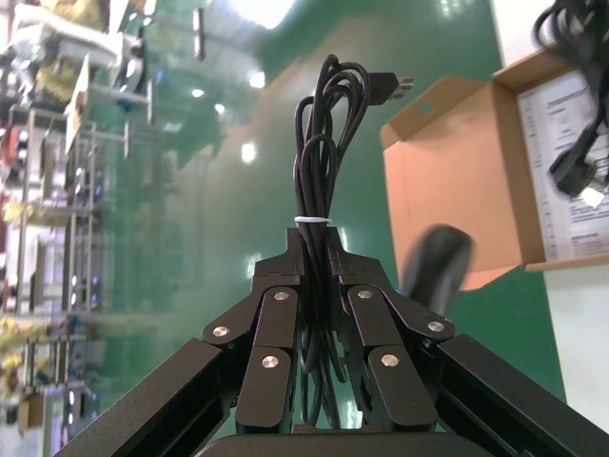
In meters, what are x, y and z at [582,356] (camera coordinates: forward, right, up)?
(0.453, 0.297, -0.137)

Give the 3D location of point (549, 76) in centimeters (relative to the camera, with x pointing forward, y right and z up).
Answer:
(48.4, 27.8, 17.3)

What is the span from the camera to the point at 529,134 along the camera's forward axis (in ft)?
1.651

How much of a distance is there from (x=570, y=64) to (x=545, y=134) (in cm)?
7.8

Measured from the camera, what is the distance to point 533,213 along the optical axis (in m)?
0.488

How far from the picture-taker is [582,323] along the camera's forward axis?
456 mm

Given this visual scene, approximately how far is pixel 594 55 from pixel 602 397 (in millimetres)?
344

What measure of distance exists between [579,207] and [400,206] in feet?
0.690

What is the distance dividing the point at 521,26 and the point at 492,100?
0.116 metres

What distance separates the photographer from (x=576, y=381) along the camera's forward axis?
0.456 meters

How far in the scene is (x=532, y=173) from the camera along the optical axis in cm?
49.9

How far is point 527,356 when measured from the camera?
19.62 inches

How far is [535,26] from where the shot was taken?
49.2 centimetres

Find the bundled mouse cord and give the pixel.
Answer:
(321,143)

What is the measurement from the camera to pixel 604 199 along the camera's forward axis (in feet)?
1.455
